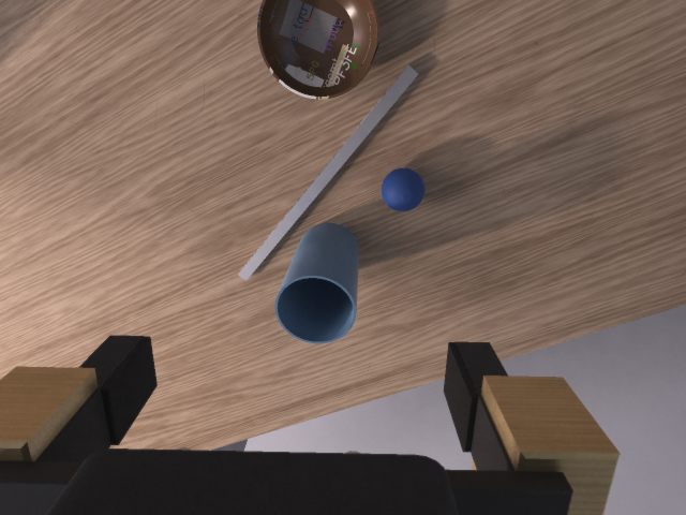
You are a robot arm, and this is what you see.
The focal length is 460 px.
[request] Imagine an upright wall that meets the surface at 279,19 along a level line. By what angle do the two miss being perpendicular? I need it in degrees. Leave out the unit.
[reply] 39
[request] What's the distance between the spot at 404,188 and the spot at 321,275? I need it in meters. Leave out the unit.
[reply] 0.109
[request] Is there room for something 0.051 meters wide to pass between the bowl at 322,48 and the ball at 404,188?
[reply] yes
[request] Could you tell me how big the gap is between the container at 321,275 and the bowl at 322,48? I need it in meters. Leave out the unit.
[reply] 0.123
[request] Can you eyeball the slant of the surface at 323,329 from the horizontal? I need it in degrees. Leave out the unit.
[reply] 89
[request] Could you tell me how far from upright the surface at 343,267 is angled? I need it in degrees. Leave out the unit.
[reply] 1
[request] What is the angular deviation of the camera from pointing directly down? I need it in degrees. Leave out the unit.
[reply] 28
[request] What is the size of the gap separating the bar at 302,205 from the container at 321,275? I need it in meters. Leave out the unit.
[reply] 0.016
